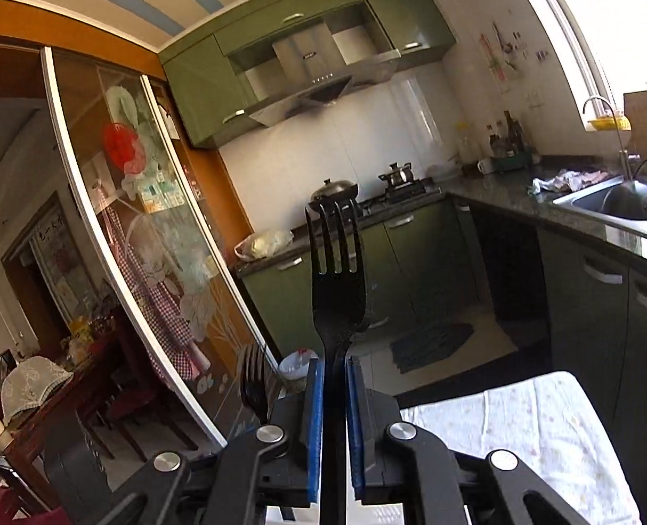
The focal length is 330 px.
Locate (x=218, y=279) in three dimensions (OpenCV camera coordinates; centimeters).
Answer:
(-56.9, 8.8, 171.6)

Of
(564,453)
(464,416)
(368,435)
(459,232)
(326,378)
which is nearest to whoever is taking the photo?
(368,435)

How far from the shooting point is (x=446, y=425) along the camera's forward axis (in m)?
0.39

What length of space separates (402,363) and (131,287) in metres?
1.42

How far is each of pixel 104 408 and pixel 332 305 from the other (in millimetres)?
3079

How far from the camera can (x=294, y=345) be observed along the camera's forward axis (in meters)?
1.99

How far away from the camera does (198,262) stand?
5.172 ft

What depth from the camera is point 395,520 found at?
0.497ft

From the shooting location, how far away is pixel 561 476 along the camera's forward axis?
0.22 meters

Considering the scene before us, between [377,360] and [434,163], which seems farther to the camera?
[434,163]

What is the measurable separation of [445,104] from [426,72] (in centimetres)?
26.6

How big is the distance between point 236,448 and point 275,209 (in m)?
2.31

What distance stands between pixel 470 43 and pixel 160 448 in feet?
10.57

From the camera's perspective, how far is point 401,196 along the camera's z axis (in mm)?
1843

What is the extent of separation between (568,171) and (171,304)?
1668mm

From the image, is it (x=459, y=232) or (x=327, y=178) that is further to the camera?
(x=327, y=178)

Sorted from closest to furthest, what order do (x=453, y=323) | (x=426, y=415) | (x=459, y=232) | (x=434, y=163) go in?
1. (x=426, y=415)
2. (x=459, y=232)
3. (x=453, y=323)
4. (x=434, y=163)

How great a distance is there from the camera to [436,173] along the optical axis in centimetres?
207.9

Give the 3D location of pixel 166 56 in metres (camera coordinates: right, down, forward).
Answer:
(-1.032, -1.390, 1.682)

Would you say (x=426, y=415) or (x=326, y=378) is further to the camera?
(x=426, y=415)

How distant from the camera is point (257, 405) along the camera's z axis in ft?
0.72

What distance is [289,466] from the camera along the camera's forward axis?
6.8 cm

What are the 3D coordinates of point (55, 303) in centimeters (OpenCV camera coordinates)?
(-313.9, 39.6, 286.5)
